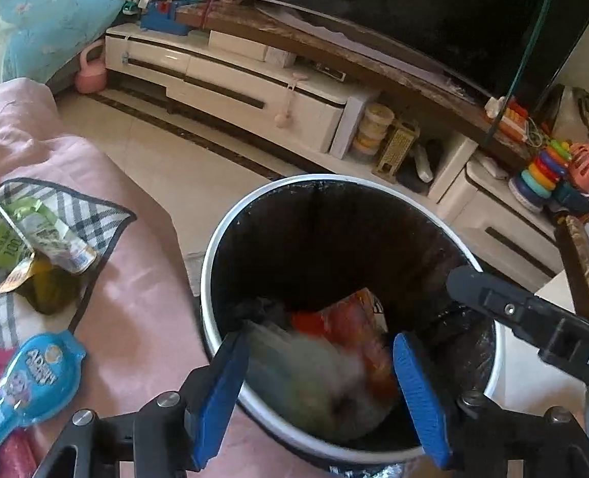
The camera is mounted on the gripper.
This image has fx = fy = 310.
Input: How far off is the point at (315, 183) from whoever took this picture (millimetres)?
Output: 229 mm
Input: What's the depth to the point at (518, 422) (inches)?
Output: 2.2 in
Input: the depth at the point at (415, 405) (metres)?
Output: 0.084 m
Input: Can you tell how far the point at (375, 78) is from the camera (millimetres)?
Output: 766 mm
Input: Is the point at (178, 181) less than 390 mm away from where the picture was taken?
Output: no
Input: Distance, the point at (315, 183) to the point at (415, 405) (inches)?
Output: 6.8 in
